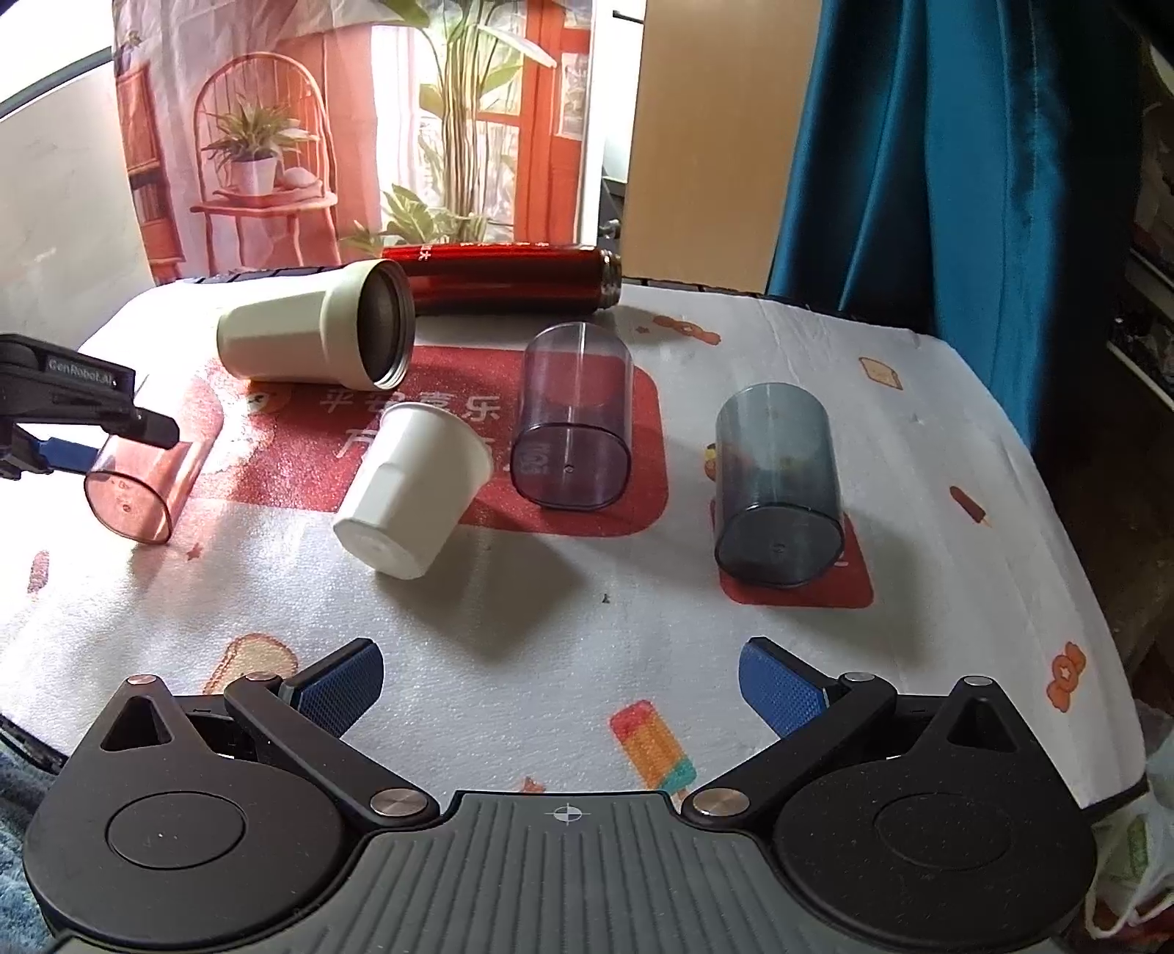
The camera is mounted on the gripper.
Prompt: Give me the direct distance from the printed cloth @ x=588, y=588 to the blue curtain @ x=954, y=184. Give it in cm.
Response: 48.6 cm

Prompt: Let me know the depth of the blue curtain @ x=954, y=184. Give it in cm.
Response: 33.7 cm

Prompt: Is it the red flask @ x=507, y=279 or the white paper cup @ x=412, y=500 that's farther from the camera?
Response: The red flask

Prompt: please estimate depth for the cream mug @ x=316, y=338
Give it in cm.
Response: 30.3 cm

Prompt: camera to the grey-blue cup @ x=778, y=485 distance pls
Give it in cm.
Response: 23.5 cm

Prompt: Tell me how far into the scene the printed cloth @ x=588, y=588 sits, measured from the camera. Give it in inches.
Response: 10.3 in

